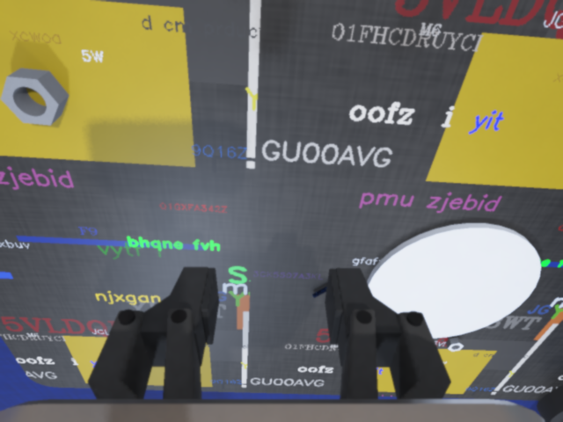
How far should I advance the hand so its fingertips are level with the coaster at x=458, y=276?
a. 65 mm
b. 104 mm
a. 65 mm
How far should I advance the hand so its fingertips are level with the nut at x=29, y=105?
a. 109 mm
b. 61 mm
b. 61 mm
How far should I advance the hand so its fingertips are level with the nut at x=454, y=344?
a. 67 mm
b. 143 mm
a. 67 mm
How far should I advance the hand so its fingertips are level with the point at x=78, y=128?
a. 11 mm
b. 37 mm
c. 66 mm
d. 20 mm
c. 66 mm
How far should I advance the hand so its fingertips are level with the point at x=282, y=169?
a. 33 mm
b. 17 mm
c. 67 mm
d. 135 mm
c. 67 mm
